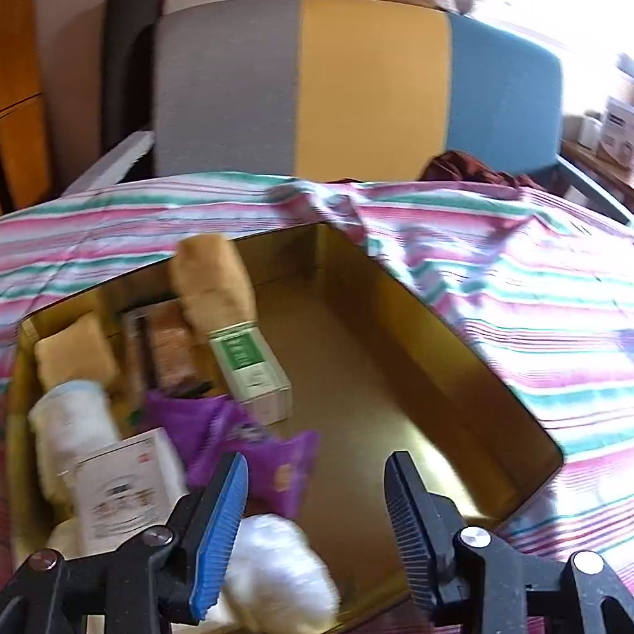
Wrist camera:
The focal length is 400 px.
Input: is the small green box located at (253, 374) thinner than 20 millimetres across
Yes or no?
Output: No.
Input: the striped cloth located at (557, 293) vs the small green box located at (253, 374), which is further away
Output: The striped cloth.
